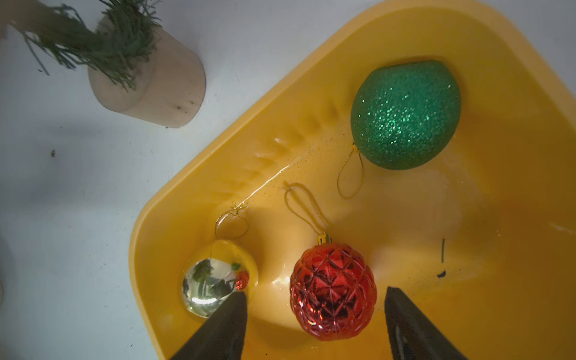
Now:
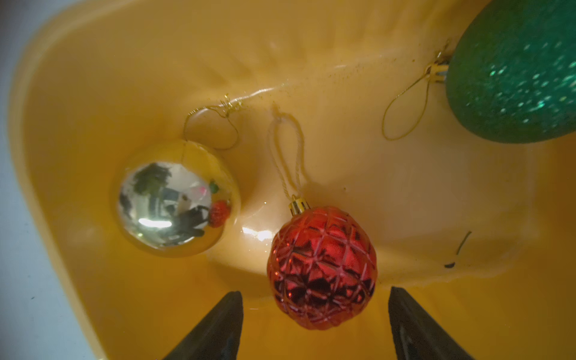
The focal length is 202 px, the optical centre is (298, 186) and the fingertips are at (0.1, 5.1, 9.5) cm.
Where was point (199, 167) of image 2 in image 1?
[225, 256]
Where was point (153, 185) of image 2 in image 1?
[204, 274]
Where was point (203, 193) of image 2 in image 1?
[228, 272]
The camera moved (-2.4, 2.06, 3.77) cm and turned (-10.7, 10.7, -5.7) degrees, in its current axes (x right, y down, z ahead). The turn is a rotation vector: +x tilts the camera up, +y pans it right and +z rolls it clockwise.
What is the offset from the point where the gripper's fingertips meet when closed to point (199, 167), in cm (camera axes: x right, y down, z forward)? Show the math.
Same point in image 1: (225, 256)
Lens distortion: small, but non-square pixels can throw off triangulation
Depth ≈ 9.6 cm
Right of the camera = (x - centre x) * depth / focal length = (199 - 298) * 9.6 / 202 = -4.7 cm
Down from the camera = (y - centre y) * depth / focal length = (167 - 186) * 9.6 / 202 = -0.9 cm
From the fingertips = (right, down, depth) - fingertips = (-4.7, -0.9, 9.6) - (0.1, 5.1, 9.5) = (-4.8, -6.0, 0.1) cm
Between the fingers? no
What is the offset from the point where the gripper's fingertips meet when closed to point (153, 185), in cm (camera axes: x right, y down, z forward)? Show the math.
Same point in image 1: (204, 274)
Lens distortion: small, but non-square pixels can throw off triangulation
Depth ≈ 8.9 cm
Right of the camera = (x - centre x) * depth / focal length = (153 - 298) * 8.9 / 202 = -6.4 cm
Down from the camera = (y - centre y) * depth / focal length = (185 - 186) * 8.9 / 202 = 0.0 cm
From the fingertips = (right, down, depth) - fingertips = (-6.4, 0.0, 8.9) - (0.1, 5.1, 9.5) = (-6.5, -5.1, -0.6) cm
Between the fingers? no
